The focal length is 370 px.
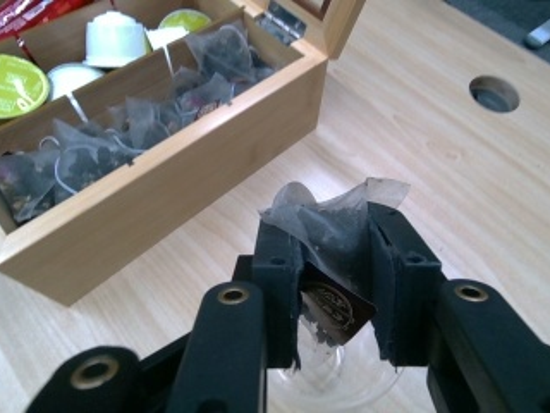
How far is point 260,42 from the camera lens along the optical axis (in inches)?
11.16

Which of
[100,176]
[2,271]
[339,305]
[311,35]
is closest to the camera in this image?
[339,305]

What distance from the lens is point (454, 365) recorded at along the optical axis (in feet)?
0.215

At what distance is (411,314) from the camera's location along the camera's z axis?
75 millimetres

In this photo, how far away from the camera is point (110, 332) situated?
0.784 feet

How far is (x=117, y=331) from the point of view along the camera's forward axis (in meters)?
0.240

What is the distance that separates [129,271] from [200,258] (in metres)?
0.047

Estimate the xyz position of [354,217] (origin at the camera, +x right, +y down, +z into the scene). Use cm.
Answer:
(2.1, 0.3, 9.5)

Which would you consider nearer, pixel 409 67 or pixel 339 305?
pixel 339 305

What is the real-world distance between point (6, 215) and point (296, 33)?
214 mm

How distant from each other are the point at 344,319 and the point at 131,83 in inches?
9.10

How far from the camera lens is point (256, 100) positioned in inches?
9.33

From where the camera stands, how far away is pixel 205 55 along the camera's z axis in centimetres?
25.7

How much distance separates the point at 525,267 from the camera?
26.5cm

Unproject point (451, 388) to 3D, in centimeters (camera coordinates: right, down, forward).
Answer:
(3.2, 3.3, 6.6)

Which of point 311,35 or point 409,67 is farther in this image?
point 409,67

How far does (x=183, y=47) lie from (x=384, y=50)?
8.37 inches

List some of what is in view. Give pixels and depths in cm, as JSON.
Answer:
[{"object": "translucent pyramid tea bag", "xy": [330, 226], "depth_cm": 9.4}]
